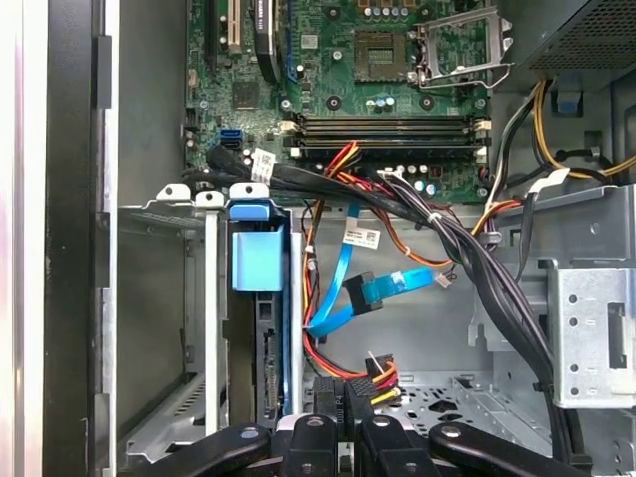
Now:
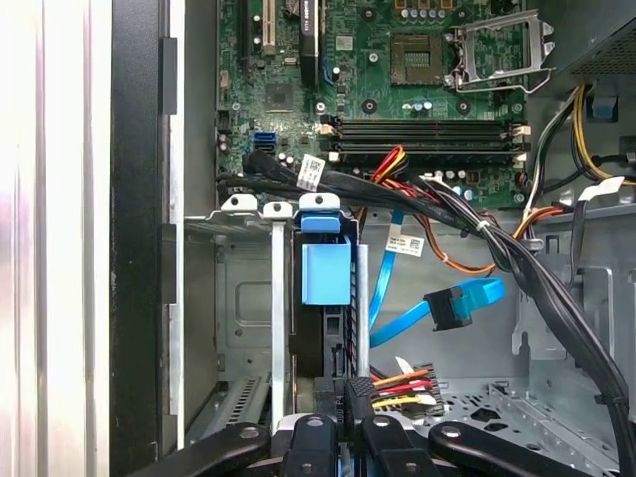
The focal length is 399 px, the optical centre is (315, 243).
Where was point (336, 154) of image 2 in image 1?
[297, 149]
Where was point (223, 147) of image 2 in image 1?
[190, 144]
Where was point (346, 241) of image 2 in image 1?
[278, 229]
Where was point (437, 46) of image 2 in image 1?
[400, 43]
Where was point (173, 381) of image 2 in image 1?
[106, 361]
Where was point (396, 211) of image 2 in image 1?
[352, 204]
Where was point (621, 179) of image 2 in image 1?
[567, 171]
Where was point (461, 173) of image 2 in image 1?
[423, 168]
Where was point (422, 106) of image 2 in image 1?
[385, 102]
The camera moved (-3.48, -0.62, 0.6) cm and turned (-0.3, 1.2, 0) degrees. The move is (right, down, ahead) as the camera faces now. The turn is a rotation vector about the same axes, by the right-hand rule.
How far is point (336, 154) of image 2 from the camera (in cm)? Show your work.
Same point in image 1: (297, 149)
Lens distortion: small
Corrected for the turn = (297, 149) rotated by (0.3, -1.2, 0) degrees = (289, 147)
Disparity in x = 289 - 336 = -47 px
Pixels from centre = 289 - 315 = -26 px
Depth = (focal length · move right - pixels from centre · move ahead) / disparity = (399 · (-3.48) - (-26) · 0.6) / (-47) = (-1388.52 - (-15.6)) / (-47) = -1372.92 / (-47) = 29.2 cm
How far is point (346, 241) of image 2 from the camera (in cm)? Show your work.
Same point in image 1: (278, 229)
Lens distortion: small
Corrected for the turn = (278, 229) rotated by (0.3, -1.2, 0) degrees = (270, 227)
Disparity in x = 270 - 346 = -76 px
Pixels from centre = 270 - 315 = -45 px
Depth = (focal length · move right - pixels from centre · move ahead) / disparity = (399 · (-3.48) - (-45) · 0.6) / (-76) = (-1388.52 - (-27)) / (-76) = -1361.52 / (-76) = 17.9 cm
